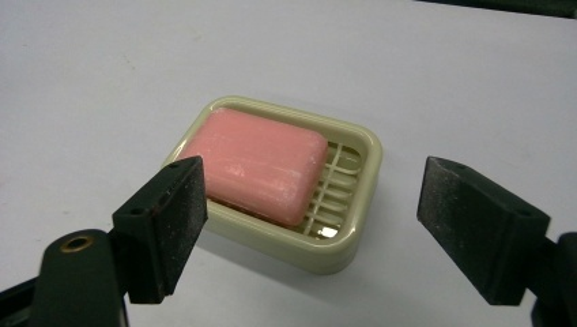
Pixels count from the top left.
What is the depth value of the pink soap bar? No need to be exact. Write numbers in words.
sixteen centimetres
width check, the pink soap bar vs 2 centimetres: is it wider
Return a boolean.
true
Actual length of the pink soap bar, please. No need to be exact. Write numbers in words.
eight centimetres
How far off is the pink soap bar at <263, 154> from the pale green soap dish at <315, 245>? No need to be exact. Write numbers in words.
five centimetres
